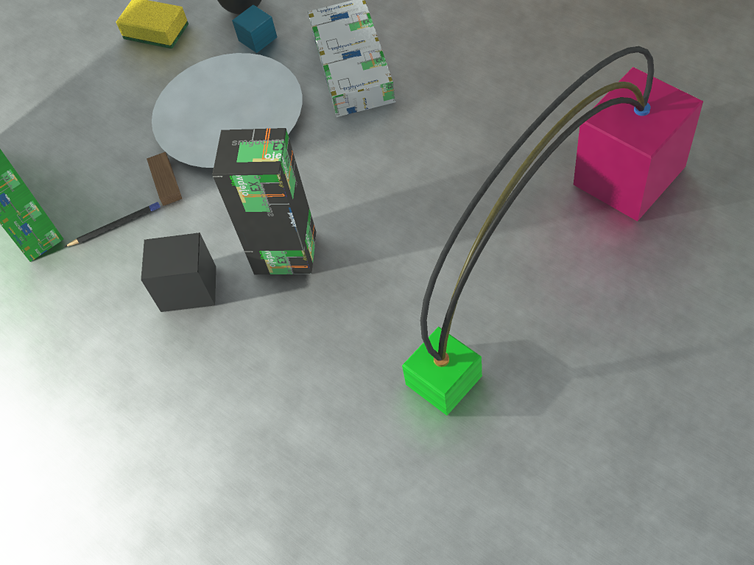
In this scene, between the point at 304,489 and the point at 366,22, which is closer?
the point at 304,489

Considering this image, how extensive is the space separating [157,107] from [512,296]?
581 millimetres

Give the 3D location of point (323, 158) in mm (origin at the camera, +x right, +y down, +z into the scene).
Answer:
(-72, -167, 1229)

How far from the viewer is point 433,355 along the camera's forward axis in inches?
38.29

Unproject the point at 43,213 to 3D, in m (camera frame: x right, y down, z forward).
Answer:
(-0.422, -0.087, 1.153)

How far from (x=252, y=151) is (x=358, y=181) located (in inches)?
9.62

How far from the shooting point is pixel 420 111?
125.5 centimetres

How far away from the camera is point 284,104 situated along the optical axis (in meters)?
1.276

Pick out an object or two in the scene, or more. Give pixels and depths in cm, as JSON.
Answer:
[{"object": "plate", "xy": [223, 104], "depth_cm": 129.8}, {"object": "sponge", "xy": [152, 23], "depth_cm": 136.0}]

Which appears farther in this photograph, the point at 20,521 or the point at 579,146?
the point at 579,146

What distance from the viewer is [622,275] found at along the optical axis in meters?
1.081

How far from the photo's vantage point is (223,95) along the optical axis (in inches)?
51.49

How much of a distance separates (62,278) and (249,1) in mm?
502

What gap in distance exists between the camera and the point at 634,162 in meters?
1.042

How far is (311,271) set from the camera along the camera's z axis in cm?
113.2

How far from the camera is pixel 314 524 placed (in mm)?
962

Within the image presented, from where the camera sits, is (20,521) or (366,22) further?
(366,22)

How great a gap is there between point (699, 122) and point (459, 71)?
0.331 m
